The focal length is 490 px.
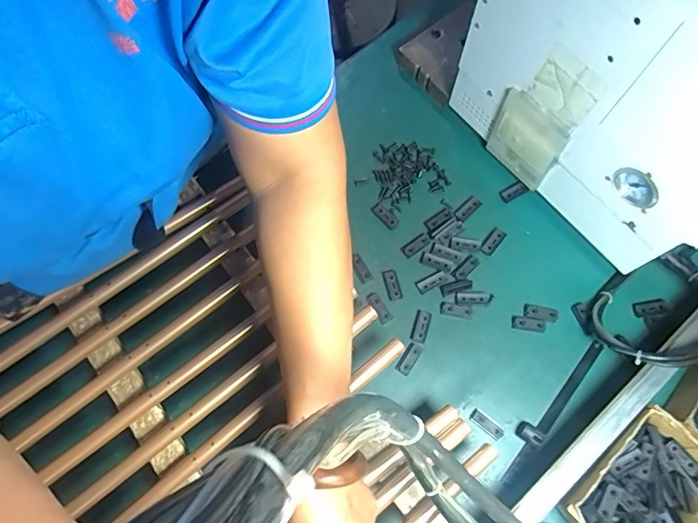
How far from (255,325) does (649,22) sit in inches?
16.90

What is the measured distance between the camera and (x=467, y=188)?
622mm

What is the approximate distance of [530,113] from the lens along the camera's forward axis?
0.52 metres

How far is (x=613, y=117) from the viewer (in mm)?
450

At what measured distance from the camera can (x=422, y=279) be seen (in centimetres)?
57.6

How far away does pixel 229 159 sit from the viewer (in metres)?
0.56

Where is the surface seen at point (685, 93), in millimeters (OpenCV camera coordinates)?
(271, -135, 397)

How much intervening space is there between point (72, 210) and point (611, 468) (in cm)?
51.0

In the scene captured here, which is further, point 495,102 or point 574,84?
point 495,102

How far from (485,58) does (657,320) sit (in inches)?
13.88

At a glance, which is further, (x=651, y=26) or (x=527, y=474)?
(x=527, y=474)

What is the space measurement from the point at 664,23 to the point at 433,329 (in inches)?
13.70

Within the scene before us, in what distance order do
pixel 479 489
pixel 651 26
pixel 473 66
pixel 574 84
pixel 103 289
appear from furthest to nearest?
pixel 473 66 → pixel 103 289 → pixel 574 84 → pixel 651 26 → pixel 479 489

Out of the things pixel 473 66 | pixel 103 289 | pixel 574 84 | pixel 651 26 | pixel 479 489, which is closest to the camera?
pixel 479 489

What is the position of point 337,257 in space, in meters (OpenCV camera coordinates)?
(-0.009, -0.003, 0.377)

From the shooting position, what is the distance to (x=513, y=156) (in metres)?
0.59

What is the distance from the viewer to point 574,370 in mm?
546

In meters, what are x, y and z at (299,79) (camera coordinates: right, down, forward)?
(-0.029, -0.107, 0.284)

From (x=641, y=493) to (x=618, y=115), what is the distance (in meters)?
0.35

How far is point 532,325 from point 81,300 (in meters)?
0.49

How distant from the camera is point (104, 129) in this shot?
0.27 metres

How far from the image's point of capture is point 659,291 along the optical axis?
57.7 cm
